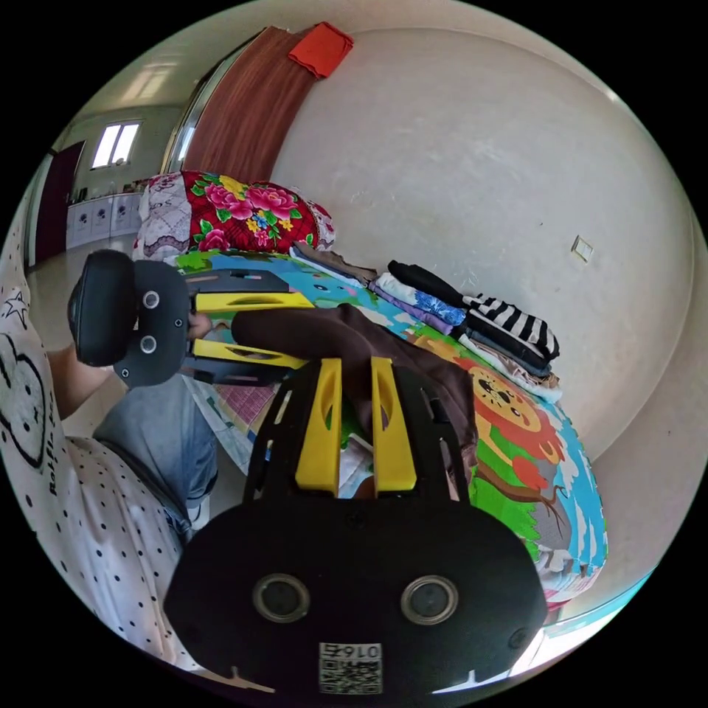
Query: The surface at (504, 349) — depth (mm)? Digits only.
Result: 840
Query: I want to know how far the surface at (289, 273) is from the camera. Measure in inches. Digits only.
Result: 34.8
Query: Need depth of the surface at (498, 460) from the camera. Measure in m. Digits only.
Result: 0.349
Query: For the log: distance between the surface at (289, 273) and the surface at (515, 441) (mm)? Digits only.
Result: 1062
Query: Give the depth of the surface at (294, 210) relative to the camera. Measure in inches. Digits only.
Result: 45.6
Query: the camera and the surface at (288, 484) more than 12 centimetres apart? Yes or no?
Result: no
